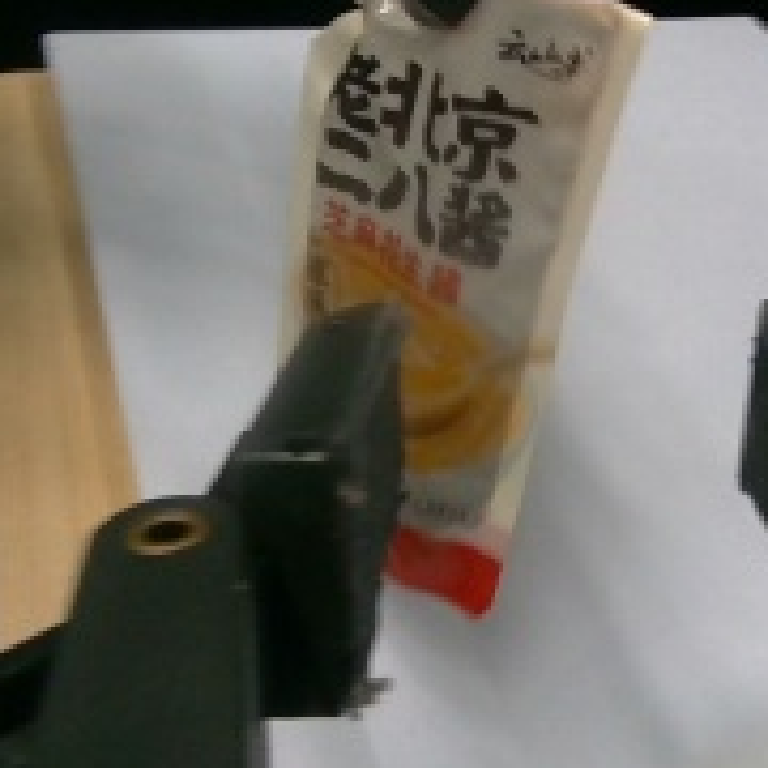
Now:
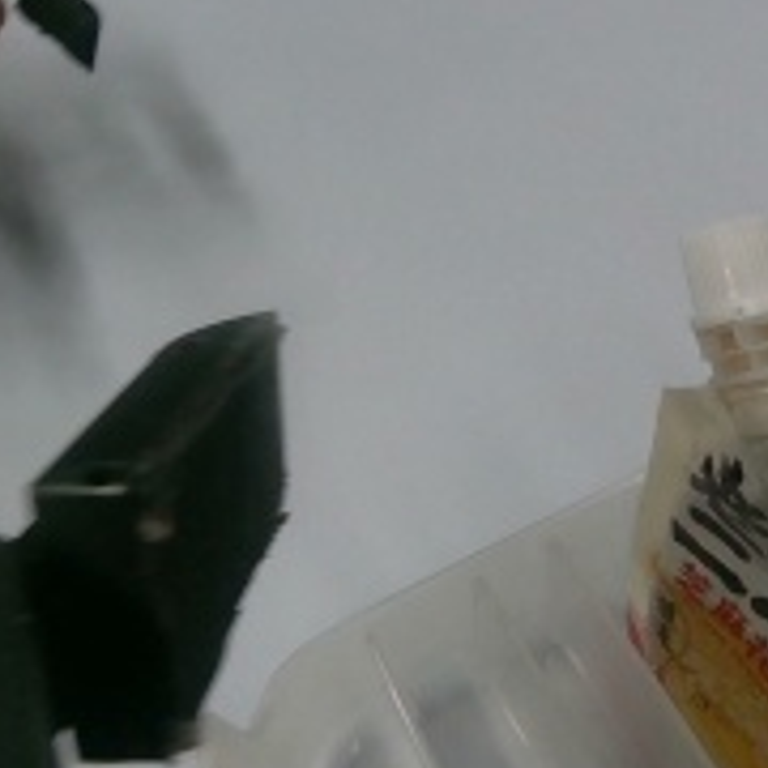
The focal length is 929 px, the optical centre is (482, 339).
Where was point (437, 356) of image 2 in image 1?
[652, 490]
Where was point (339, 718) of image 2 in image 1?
out of view
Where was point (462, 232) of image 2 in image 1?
[663, 369]
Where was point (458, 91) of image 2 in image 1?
[643, 230]
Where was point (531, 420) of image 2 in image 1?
[753, 575]
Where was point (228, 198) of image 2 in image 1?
hidden
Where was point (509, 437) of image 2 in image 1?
[734, 589]
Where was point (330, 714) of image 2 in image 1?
out of view
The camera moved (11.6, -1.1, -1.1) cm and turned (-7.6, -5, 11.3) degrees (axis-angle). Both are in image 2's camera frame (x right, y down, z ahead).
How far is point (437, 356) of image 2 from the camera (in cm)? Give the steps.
Match in image 1: (652, 490)
Lens distortion: small
Without the rotation = (652, 490) rotated by (7.6, 5, -11.3) degrees = (749, 324)
Shift in x = 749 - 437 = 312 px
Pixels from centre = 749 - 482 = 267 px
Depth = (focal length * move right - pixels from centre * move ahead) / shift = (929 * 11.6 - 267 * (-1.1)) / 312 = (10776.4 - (-293.7)) / 312 = 11070.1 / 312 = 35.5 cm
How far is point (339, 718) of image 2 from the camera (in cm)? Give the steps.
Match in image 1: out of view, so can't triangulate
Depth ~ 25.4 cm
